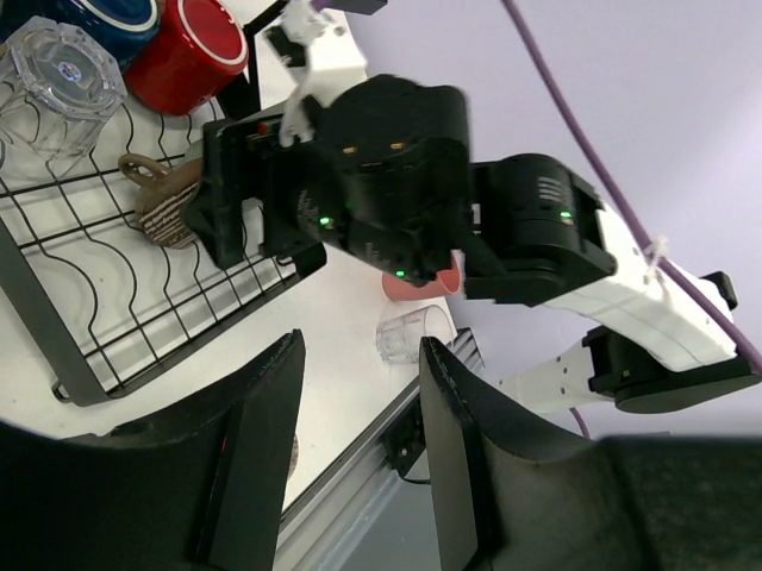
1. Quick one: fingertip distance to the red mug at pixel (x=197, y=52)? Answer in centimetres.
Measured from the fingertips, the red mug at pixel (x=197, y=52) is 36.0 centimetres away.
